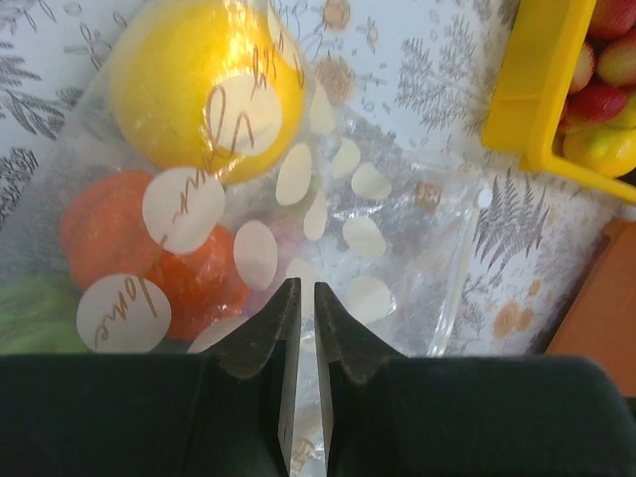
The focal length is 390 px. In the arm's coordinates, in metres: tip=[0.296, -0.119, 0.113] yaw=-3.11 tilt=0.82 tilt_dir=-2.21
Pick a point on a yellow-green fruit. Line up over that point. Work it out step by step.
Yellow-green fruit: pixel (209, 86)
Where the gripper would land: (271, 268)
Gap right in the image ≈ -0.028 m
Gap up in the image ≈ 0.072 m
Image right, in the arm's axes = (cos(yaw), sin(yaw)) = (cos(-3.11), sin(-3.11)) = (-1.000, -0.032)
Image up, in the arm's axes = (-sin(yaw), cos(yaw)) = (0.032, -1.000)
Move = gap right × image right + gap up × image up = -0.028 × (-1.000, -0.032) + 0.072 × (0.032, -1.000) = (0.030, -0.071) m
Goal = tip + move = (0.296, -0.119) + (0.030, -0.071) = (0.326, -0.190) m
Length of the move = √(0.030² + (-0.071)²) = 0.077 m
Lined up already (within 0.02 m)? 0.077 ≥ 0.02, so no
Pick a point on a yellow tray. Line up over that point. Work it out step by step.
Yellow tray: pixel (551, 27)
Where the gripper would land: (271, 268)
Gap right in the image ≈ 0.236 m
Gap up in the image ≈ 0.133 m
Image right, in the arm's axes = (cos(yaw), sin(yaw)) = (cos(-3.11), sin(-3.11)) = (-1.000, -0.032)
Image up, in the arm's axes = (-sin(yaw), cos(yaw)) = (0.032, -1.000)
Move = gap right × image right + gap up × image up = 0.236 × (-1.000, -0.032) + 0.133 × (0.032, -1.000) = (-0.232, -0.141) m
Goal = tip + move = (0.296, -0.119) + (-0.232, -0.141) = (0.064, -0.260) m
Length of the move = √((-0.232)² + (-0.141)²) = 0.271 m
Lined up already (within 0.02 m)? 0.271 ≥ 0.02, so no
